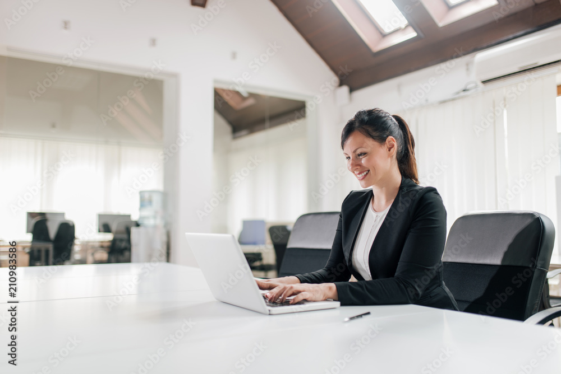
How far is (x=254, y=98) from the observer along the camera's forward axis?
18.5 ft

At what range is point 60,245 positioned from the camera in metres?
4.34

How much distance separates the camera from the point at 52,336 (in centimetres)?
90

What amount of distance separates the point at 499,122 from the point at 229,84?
2.92 m

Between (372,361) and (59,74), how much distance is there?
460cm

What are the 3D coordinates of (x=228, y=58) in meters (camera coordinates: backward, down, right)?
(-5.36, -1.49, -0.60)

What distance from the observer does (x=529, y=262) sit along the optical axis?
1.51 meters

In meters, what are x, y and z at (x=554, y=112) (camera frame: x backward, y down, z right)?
(-3.90, -0.62, 2.30)

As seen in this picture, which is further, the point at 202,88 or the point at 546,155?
the point at 202,88

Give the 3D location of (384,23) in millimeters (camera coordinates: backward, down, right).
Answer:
(-5344, -1883, 1192)

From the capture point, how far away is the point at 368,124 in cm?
168

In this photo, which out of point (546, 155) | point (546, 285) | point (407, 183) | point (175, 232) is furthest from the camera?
point (175, 232)

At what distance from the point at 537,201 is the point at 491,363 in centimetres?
375

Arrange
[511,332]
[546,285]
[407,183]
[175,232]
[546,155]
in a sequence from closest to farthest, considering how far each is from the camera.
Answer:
[511,332] < [407,183] < [546,285] < [546,155] < [175,232]

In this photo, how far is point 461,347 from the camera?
32.0 inches

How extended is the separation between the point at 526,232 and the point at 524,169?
9.39 ft

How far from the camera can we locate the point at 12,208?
4.23m

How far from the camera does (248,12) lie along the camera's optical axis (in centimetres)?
556

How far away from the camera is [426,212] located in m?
1.46

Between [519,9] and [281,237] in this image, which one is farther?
[281,237]

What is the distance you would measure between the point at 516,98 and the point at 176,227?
3.53 metres

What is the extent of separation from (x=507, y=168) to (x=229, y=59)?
3178 millimetres

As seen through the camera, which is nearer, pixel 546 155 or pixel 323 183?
pixel 546 155
